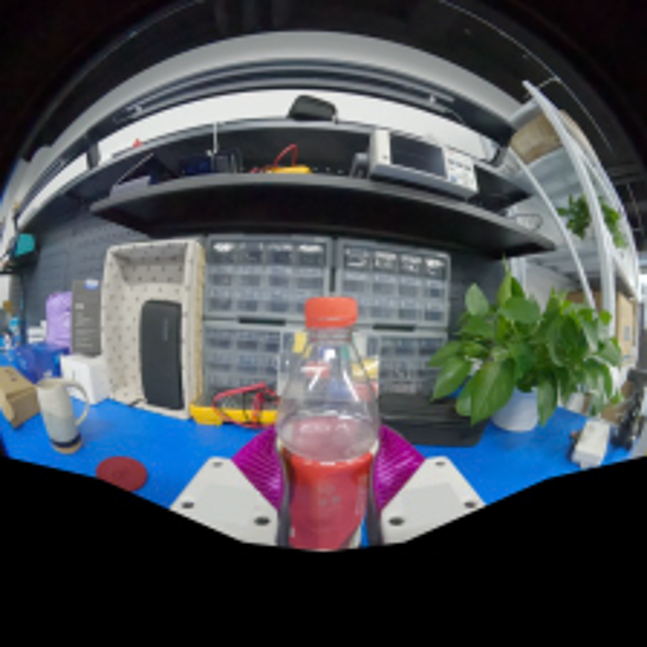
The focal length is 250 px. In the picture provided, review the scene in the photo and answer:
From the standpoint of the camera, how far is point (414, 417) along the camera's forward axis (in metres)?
0.373

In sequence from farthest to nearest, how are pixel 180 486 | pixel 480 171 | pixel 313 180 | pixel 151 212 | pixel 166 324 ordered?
pixel 480 171 → pixel 151 212 → pixel 166 324 → pixel 313 180 → pixel 180 486

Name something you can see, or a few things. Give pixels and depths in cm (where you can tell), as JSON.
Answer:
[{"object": "blue table", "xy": [174, 449], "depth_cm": 30.7}, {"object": "white cup", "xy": [62, 411]}, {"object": "beige box", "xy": [122, 333], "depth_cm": 46.3}, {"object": "green potted plant", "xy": [527, 353], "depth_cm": 29.7}, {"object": "small red lid-like disc", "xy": [119, 472]}, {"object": "grey drawer cabinet", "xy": [293, 284], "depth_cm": 51.7}]

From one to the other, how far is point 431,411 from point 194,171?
0.786 m

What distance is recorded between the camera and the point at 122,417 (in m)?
0.344

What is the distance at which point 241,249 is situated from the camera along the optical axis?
501 mm

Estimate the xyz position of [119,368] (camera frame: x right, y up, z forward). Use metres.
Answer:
(-0.497, -0.112, 0.447)

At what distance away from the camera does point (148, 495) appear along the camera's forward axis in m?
0.182

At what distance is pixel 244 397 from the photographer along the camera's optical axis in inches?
18.49

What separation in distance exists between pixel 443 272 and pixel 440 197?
20.2 cm

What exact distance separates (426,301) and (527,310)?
0.251m

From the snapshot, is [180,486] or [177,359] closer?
[180,486]

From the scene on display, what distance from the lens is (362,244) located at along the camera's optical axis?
52.0cm

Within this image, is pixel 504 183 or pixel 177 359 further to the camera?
pixel 504 183

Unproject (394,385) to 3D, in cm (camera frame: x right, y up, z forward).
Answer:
(15.9, -14.6, 55.4)

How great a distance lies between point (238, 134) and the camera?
0.466m

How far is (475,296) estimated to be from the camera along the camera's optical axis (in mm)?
407

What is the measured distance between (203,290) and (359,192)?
36.9cm
